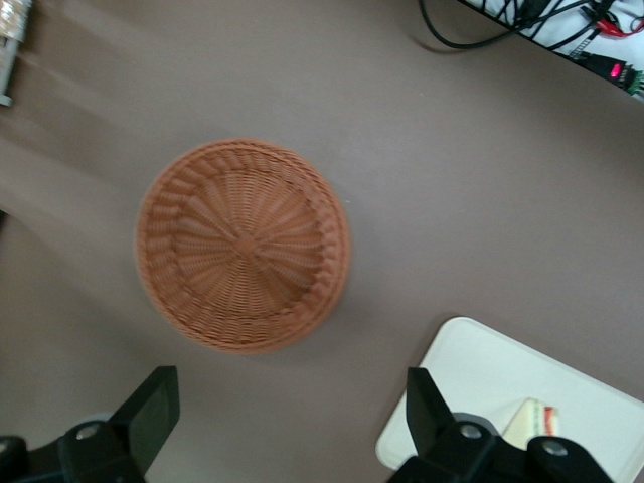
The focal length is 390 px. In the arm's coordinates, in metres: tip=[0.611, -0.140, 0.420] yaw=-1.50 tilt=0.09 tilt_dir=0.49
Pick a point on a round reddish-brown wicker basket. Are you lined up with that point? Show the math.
Round reddish-brown wicker basket: at (243, 233)
Going straight down, the gripper lands at: (324, 259)
Error right in the image ≈ -0.118 m
Error up in the image ≈ 0.037 m
Image right, in the arm's axes = (cos(yaw), sin(yaw)) = (cos(-1.50), sin(-1.50)) = (0.071, -0.997)
Image up, in the arm's axes = (-sin(yaw), cos(yaw)) = (0.997, 0.071)
Move = error right × image right + error up × image up = -0.118 × (0.071, -0.997) + 0.037 × (0.997, 0.071) = (0.029, 0.120) m
New position = tip + move = (0.611, -0.140) + (0.029, 0.120) = (0.640, -0.020) m
Distance to move = √(0.029² + 0.120²) = 0.123 m
Lined up (within 0.02 m)? 0.123 ≥ 0.02, so no
